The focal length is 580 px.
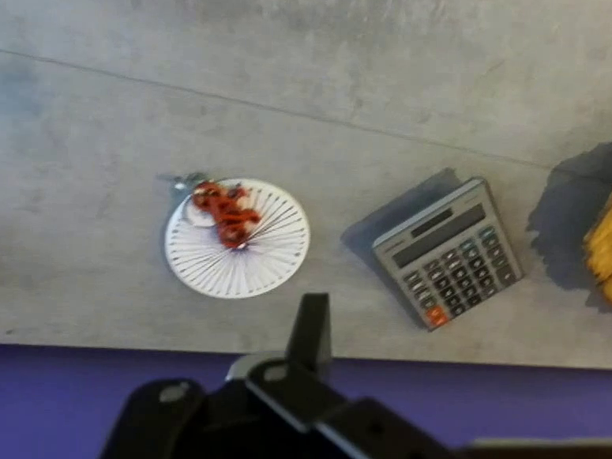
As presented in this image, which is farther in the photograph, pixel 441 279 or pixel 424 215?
pixel 441 279

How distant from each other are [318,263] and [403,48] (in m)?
0.18

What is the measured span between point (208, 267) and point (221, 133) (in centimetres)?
10.5

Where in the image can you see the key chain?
(230,211)

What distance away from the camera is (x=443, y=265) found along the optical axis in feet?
1.57

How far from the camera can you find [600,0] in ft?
1.28

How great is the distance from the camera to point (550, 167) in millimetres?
462

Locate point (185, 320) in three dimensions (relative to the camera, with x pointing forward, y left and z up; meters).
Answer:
(0.482, 0.096, -0.074)

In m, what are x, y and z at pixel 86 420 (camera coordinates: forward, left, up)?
(0.462, 0.166, -0.146)

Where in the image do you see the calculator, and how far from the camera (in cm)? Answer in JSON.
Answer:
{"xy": [452, 256], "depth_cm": 47.3}

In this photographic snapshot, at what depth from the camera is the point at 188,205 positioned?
41.5 cm

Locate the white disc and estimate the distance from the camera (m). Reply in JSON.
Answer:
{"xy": [261, 264], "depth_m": 0.455}

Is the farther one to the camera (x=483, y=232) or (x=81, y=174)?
(x=483, y=232)

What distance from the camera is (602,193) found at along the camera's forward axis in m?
0.49

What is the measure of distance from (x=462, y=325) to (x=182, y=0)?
37.2 centimetres

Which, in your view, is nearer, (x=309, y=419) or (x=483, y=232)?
(x=309, y=419)

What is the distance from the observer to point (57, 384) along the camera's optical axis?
476 mm

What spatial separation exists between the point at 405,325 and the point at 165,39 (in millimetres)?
319

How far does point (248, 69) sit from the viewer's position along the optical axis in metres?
0.38

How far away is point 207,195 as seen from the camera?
403 mm
